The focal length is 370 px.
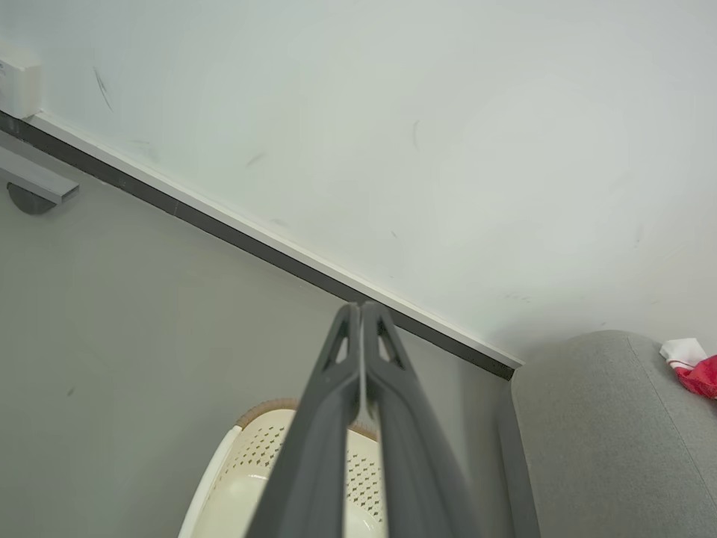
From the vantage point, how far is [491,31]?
1.611 ft

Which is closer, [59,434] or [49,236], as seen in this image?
[59,434]

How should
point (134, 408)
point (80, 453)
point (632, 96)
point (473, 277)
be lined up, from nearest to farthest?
point (80, 453), point (134, 408), point (632, 96), point (473, 277)

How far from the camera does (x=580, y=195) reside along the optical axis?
1.997 ft

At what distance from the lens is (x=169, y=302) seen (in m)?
0.587

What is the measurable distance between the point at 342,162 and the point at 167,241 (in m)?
0.353

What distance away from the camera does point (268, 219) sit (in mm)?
706

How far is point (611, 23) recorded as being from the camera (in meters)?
0.470

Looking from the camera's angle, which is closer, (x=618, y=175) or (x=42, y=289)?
(x=42, y=289)

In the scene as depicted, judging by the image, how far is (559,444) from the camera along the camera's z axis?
55.0cm

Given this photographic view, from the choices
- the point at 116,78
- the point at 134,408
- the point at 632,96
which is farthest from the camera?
the point at 116,78

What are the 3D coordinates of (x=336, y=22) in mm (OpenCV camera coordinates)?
(-30, -336, 506)

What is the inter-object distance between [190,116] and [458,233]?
0.502m

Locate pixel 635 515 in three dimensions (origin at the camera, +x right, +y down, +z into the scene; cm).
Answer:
(33.5, 29.7, 41.7)

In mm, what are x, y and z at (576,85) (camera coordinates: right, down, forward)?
(304, -256, 517)

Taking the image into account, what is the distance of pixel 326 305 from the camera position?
0.764 meters

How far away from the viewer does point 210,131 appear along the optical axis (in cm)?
61.6

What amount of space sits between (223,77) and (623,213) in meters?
0.684

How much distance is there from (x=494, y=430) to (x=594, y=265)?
387mm

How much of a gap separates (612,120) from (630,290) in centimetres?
34.8

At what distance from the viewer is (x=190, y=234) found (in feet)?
2.328

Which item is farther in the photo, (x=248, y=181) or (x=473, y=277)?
(x=473, y=277)

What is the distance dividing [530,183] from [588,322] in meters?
0.362
